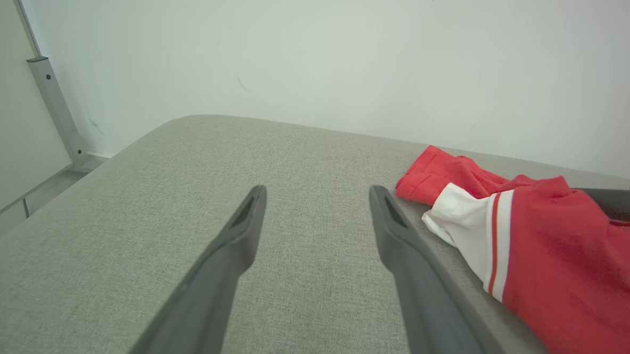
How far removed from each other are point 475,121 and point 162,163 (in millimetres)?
635

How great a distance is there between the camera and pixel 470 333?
0.054 metres

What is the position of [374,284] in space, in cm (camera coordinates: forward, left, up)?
(21.7, -4.8, -8.8)

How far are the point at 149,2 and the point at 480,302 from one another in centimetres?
75.3

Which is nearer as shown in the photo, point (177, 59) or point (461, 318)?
point (461, 318)

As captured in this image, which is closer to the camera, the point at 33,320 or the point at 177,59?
the point at 33,320

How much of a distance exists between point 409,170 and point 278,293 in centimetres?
23.4

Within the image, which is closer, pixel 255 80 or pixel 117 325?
pixel 117 325

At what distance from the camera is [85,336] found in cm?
17.3

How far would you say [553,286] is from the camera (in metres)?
0.181

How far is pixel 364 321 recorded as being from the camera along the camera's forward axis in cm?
19.6

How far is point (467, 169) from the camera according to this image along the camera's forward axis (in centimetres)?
31.0

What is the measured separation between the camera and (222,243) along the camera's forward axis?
0.078 metres

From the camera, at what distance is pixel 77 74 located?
0.627 metres

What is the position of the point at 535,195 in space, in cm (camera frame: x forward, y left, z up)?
(19.3, -16.6, -1.4)

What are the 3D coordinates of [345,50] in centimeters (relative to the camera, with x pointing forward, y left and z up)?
(54.3, -6.3, 26.9)

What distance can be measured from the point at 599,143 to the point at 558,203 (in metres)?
0.653

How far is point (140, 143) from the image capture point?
1.266 ft

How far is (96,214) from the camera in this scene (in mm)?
256

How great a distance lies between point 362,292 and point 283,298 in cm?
6.2

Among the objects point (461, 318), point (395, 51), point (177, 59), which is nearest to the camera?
point (461, 318)

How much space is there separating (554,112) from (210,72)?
790 mm

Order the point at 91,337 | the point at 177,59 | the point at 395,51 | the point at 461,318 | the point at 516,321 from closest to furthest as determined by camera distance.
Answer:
the point at 461,318 < the point at 91,337 < the point at 516,321 < the point at 395,51 < the point at 177,59
